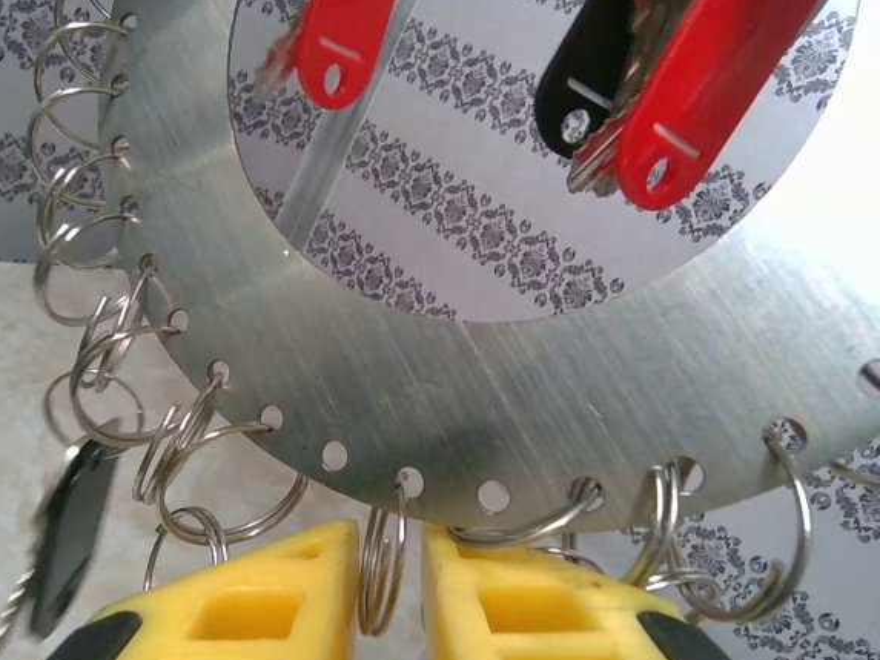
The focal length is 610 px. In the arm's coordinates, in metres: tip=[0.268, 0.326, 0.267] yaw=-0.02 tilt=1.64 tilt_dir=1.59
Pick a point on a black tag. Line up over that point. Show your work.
Black tag: pixel (590, 75)
Going straight down, the gripper lands at: (393, 549)
Error right in the image ≈ 0.004 m
Error up in the image ≈ 0.045 m
Image right, in the arm's axes = (cos(yaw), sin(yaw)) = (cos(-0.02), sin(-0.02)) = (1.000, -0.020)
Image up, in the arm's axes = (-sin(yaw), cos(yaw)) = (0.020, 1.000)
Move = error right * image right + error up * image up = 0.004 * (1.000, -0.020) + 0.045 * (0.020, 1.000) = (0.005, 0.045) m
New position = tip + move = (0.268, 0.326) + (0.005, 0.045) = (0.273, 0.371) m
Distance to move = sqrt(0.005^2 + 0.045^2) = 0.045 m
Lined up to begin with (within 0.02 m)? 0.045 >= 0.02, so no
